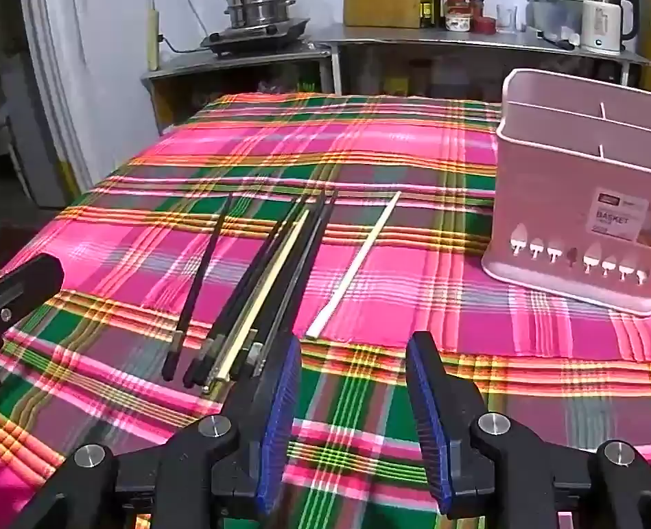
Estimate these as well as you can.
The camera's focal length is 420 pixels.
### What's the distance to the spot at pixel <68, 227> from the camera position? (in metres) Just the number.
0.431

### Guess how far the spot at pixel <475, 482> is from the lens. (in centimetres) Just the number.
6.5

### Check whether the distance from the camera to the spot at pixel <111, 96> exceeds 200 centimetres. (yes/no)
No

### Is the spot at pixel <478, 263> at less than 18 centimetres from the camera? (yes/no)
No

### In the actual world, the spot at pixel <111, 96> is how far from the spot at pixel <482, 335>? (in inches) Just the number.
57.8

